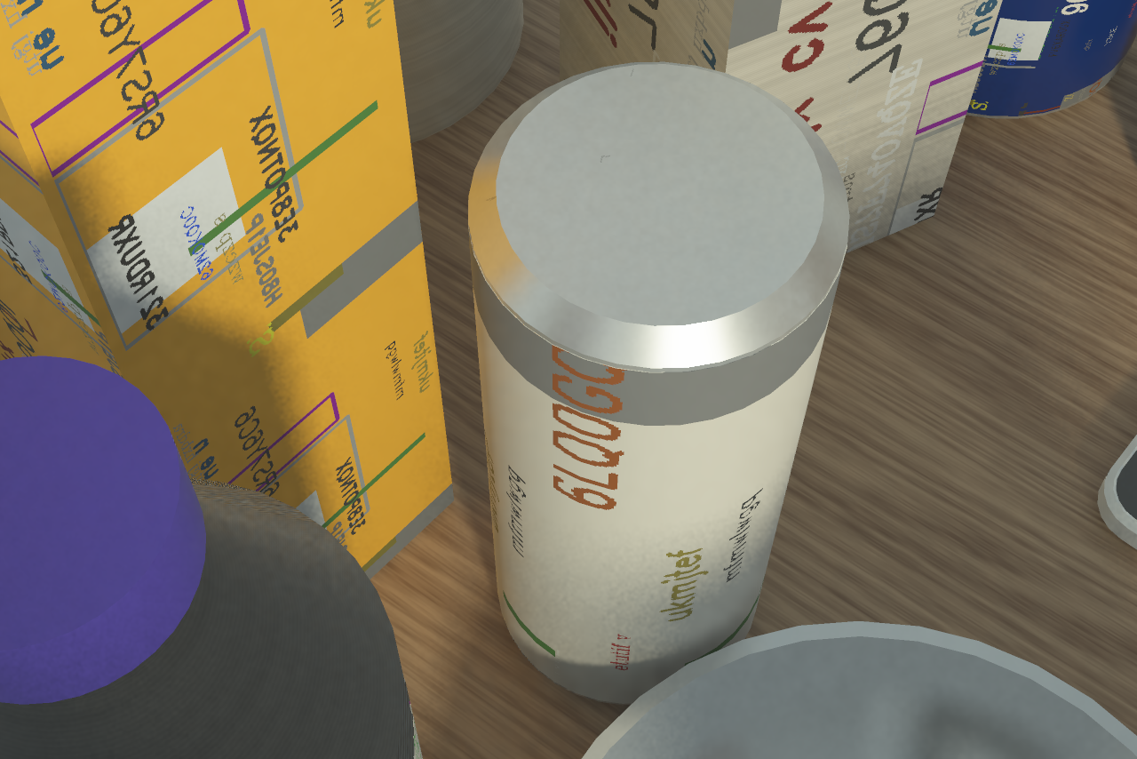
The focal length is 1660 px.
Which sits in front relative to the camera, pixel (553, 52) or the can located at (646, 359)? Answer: The can located at (646, 359).
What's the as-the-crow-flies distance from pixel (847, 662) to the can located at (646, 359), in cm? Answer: 11.3 centimetres.
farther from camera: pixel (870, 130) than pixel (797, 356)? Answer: Yes.
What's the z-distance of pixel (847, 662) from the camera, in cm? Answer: 30.7 centimetres.
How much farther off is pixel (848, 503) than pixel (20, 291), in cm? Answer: 11.3 centimetres.
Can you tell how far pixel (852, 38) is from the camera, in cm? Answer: 31.6 centimetres.
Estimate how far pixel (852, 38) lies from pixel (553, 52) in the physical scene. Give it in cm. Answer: 11.8 centimetres.
